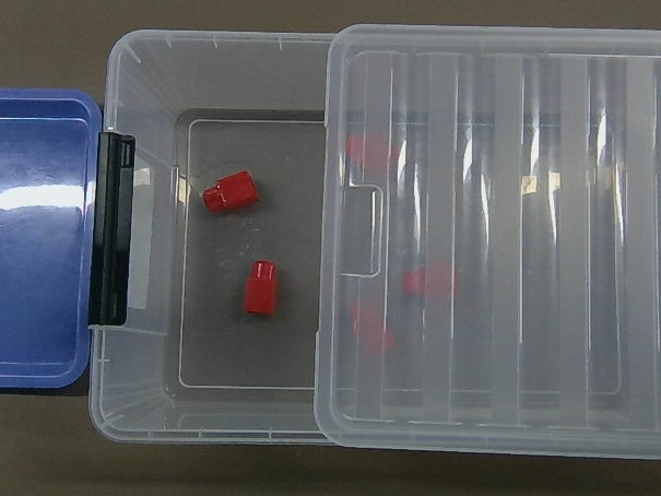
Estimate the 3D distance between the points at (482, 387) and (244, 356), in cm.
29.2
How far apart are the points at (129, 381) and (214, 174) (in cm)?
25.4
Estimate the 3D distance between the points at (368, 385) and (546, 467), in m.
0.292
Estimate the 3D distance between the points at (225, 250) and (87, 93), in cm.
23.7
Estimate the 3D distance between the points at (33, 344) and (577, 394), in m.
0.583
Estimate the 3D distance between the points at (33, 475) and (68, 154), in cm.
36.2
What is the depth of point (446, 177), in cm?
68.7
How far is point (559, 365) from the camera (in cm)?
66.2
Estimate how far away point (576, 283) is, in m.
0.678
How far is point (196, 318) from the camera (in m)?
0.848
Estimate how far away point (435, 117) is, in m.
0.698
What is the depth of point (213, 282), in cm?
85.2
